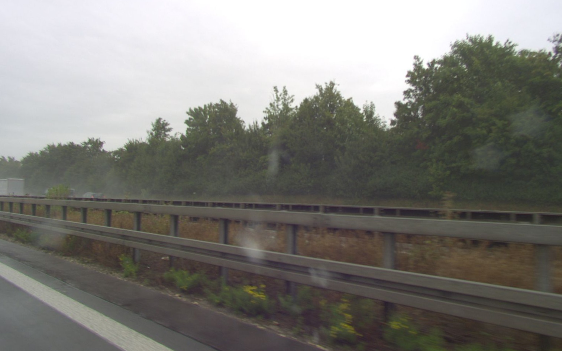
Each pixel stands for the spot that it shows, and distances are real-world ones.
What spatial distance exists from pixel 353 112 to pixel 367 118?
4.81 feet

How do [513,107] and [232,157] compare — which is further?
[232,157]

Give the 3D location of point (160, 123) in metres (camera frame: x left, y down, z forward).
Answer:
(19.96, -8.43, 61.43)

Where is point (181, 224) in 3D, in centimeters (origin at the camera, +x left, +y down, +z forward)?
(229, 111, 853)

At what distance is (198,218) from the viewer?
565cm

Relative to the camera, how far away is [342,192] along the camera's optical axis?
32.0m

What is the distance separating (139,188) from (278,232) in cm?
5160

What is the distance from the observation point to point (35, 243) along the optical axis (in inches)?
407

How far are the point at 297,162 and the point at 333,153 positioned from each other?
3766 millimetres

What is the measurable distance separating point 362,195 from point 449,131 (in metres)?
8.73

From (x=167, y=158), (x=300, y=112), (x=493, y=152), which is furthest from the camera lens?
(x=167, y=158)

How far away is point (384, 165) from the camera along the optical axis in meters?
31.6

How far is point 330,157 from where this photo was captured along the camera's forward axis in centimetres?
3408

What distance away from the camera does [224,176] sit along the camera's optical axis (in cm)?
4411

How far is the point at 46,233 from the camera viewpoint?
1071cm

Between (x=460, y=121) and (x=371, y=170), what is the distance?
7.58m

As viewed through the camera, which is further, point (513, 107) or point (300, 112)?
point (300, 112)

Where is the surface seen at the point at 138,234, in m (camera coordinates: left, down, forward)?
(4.02, 1.63, 10.43)

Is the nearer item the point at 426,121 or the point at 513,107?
the point at 513,107

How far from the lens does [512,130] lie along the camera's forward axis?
24.1 metres

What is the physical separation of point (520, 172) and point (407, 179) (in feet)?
24.9

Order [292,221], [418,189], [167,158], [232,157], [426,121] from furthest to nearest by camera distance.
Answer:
[167,158]
[232,157]
[426,121]
[418,189]
[292,221]

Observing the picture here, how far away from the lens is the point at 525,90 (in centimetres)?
2505
